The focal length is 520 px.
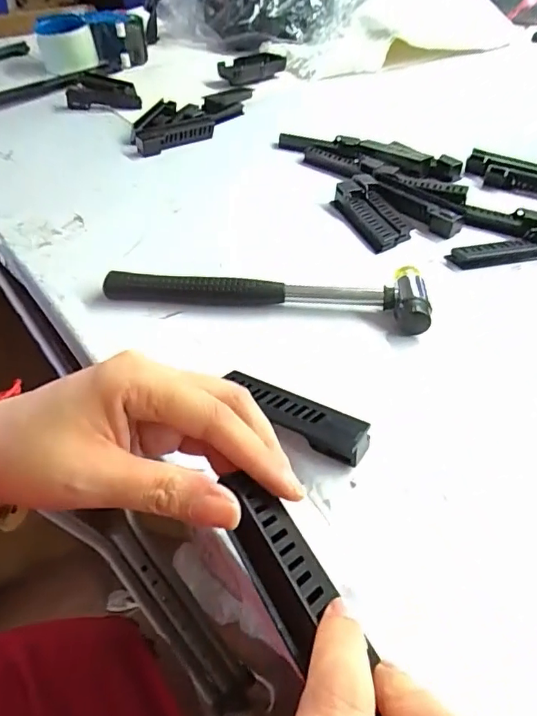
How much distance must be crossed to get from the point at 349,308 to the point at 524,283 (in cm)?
15.2

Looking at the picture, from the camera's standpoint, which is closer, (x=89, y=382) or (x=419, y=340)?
(x=89, y=382)

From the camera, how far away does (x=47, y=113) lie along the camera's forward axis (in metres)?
0.659

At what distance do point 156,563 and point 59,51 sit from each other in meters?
0.729

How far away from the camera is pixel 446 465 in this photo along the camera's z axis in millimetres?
290

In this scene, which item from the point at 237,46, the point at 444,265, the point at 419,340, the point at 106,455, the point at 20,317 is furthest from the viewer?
the point at 237,46

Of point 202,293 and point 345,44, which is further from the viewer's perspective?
point 345,44

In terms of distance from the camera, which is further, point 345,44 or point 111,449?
point 345,44

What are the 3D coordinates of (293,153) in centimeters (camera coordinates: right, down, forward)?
(2.8, -23.2, 58.3)

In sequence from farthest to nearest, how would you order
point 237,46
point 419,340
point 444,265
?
point 237,46 → point 444,265 → point 419,340

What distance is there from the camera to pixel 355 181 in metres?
0.488

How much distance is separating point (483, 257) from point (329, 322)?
5.89 inches

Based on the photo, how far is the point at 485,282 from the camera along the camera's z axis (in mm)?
419

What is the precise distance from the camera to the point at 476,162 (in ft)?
1.758

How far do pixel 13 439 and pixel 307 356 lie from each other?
239mm

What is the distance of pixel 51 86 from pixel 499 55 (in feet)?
2.406

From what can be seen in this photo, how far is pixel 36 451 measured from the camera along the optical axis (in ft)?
0.654

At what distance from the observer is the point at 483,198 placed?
0.518m

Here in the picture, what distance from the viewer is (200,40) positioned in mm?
906

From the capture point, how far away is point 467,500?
27.7 centimetres

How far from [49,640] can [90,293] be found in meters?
0.296

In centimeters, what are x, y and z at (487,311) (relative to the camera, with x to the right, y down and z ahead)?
(16.7, -3.6, 39.4)

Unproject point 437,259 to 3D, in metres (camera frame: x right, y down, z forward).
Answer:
(0.143, -0.083, 0.436)
